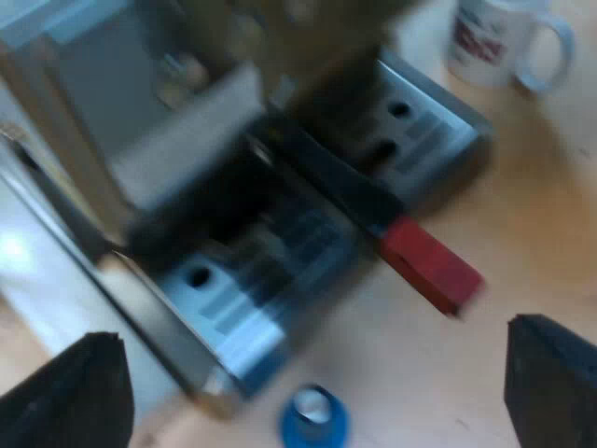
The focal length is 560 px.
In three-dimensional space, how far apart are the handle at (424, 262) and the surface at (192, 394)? ~20.4 cm.
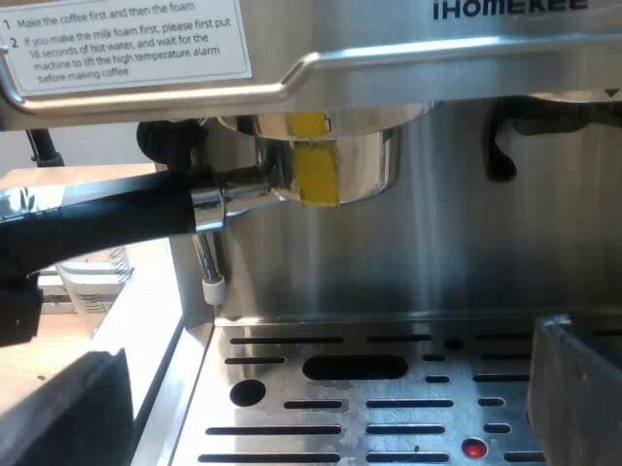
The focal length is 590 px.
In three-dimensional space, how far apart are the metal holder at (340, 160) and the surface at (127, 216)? ~8.3 cm.
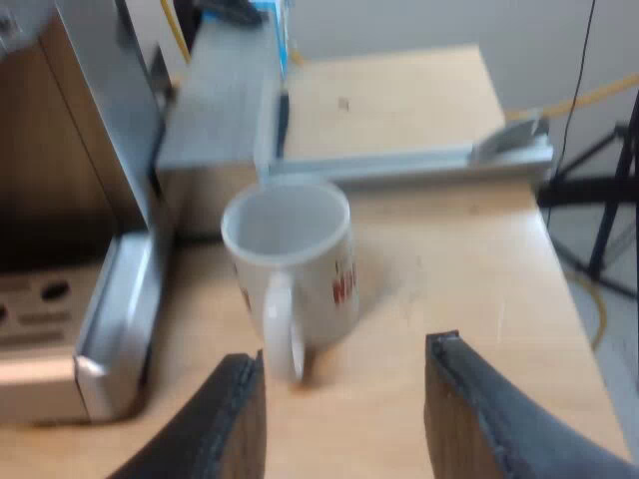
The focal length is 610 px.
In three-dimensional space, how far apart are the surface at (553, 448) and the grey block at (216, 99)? ~49.1 cm.
